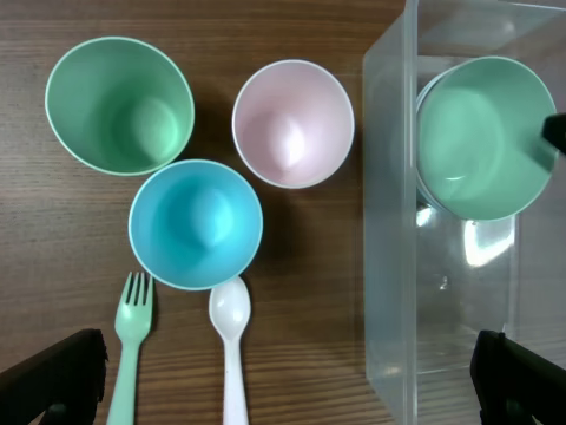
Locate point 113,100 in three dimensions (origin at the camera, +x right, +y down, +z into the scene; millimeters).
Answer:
(-120, -79, 273)

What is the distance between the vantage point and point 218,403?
1.039ft

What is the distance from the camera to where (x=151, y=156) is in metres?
0.29

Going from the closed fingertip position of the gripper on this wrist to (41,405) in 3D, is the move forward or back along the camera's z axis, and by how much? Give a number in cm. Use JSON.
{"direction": "back", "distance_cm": 2.2}

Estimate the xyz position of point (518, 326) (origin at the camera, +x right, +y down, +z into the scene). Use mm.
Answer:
(234, 113, 372)

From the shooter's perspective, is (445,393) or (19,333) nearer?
(19,333)

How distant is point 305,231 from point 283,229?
0.064 ft

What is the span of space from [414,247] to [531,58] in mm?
238

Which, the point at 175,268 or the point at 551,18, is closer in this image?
the point at 175,268

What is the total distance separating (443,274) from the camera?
1.156 ft

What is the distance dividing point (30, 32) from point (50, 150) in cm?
8.4

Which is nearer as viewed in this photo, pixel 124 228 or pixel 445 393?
pixel 124 228

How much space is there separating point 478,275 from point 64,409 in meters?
0.36

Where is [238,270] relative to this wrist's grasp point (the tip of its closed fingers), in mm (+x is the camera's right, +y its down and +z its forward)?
(-27, 0, 131)

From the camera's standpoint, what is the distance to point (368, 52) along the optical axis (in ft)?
1.03

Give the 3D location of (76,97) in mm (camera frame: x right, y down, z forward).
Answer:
(-124, -69, 230)

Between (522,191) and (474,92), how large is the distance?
90 millimetres

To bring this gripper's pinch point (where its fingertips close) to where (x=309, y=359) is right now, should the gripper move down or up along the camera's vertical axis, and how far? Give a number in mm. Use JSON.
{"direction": "down", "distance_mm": 93}

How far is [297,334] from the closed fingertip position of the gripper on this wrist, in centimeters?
24.3

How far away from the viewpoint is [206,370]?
31.3 centimetres

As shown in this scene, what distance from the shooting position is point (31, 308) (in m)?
0.28

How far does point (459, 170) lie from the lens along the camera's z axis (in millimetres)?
331

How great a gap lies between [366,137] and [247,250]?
155 mm

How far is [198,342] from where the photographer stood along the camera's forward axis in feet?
1.02

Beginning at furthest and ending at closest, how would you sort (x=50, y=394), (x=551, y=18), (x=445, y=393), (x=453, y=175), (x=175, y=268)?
(x=445, y=393)
(x=453, y=175)
(x=551, y=18)
(x=175, y=268)
(x=50, y=394)

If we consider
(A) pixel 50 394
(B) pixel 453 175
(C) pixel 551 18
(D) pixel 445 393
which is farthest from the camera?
(D) pixel 445 393

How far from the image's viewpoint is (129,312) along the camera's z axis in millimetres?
291
